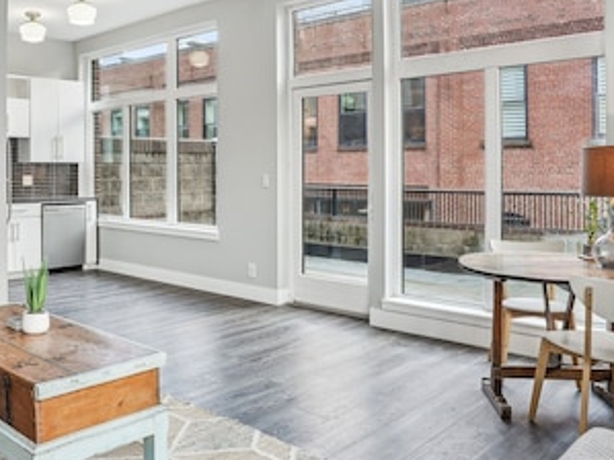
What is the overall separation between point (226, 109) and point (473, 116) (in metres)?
2.48

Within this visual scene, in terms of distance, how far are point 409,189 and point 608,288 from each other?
7.29 feet

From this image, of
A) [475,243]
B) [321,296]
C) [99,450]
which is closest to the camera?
[99,450]

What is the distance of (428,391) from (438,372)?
13.8 inches

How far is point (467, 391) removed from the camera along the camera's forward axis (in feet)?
12.5

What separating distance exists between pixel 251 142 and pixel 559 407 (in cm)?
349

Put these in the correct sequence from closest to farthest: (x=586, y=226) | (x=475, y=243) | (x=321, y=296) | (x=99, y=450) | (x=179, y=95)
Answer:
1. (x=99, y=450)
2. (x=586, y=226)
3. (x=475, y=243)
4. (x=321, y=296)
5. (x=179, y=95)

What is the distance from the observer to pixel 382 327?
514 cm

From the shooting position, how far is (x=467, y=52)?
15.3 ft

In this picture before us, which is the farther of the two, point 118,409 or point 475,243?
point 475,243

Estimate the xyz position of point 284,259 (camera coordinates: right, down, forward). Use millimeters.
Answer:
(-234, 259, 5899)

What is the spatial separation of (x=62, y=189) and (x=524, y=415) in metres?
6.37

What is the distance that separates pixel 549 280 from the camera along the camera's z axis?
3.12 metres

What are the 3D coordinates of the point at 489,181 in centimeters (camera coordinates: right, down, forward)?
(127, -36, 468)

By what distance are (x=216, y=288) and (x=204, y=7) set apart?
9.49 ft

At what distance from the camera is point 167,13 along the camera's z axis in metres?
6.61

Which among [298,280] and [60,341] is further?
[298,280]

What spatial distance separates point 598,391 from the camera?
379 cm

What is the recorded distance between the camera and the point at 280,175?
578 cm

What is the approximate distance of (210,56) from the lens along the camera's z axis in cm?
645

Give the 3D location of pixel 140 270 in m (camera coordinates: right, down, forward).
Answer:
(-1.95, 0.45, 7.21)

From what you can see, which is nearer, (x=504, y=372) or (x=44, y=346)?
(x=44, y=346)

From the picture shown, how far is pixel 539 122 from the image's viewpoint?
4.45m
